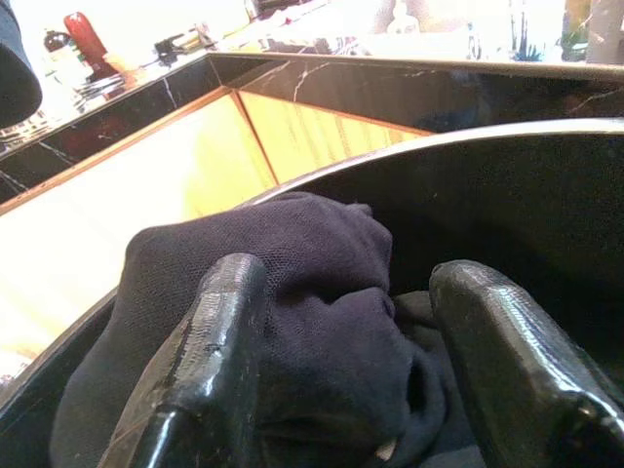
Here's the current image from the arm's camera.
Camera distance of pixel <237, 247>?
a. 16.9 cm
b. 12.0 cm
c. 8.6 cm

b. 12.0 cm

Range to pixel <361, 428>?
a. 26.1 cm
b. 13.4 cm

b. 13.4 cm

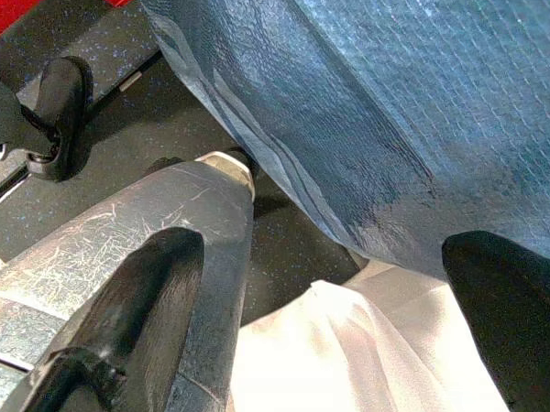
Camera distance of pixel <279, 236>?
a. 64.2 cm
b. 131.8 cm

a. 64.2 cm

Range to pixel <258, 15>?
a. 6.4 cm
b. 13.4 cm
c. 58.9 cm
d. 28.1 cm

b. 13.4 cm

